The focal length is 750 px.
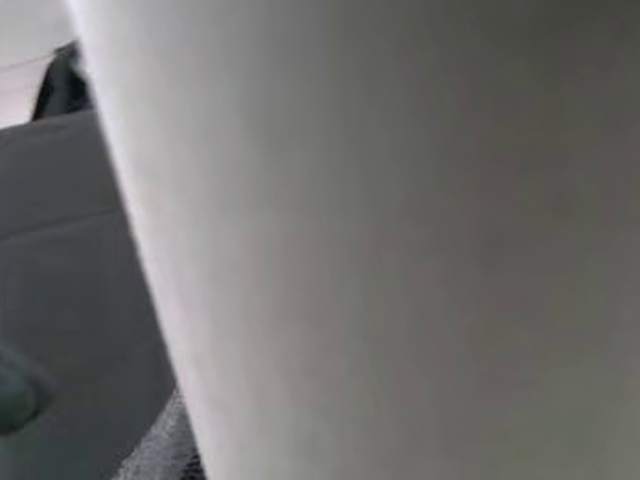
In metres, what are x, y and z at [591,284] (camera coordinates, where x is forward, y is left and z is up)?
(0.045, -0.017, -0.003)

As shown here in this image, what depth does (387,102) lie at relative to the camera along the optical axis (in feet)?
0.134

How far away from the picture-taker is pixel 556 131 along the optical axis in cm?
4.1

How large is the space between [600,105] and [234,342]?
2.9 centimetres

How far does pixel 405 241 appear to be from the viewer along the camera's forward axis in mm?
45

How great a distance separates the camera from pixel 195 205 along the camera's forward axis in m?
0.048

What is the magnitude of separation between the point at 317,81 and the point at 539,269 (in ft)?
0.057

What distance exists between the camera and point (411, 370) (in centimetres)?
4.9

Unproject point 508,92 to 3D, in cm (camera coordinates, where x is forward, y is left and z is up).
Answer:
(4.0, -1.0, 0.8)

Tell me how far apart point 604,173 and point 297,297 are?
2.0 centimetres

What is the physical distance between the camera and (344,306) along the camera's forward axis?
4.7 centimetres

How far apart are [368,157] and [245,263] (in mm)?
11

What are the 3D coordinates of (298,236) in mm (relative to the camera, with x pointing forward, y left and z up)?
(46, 1, 0)

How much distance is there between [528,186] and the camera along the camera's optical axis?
42mm

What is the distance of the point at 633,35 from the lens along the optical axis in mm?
39

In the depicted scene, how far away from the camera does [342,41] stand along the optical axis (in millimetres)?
40

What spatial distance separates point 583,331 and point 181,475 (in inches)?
1.48
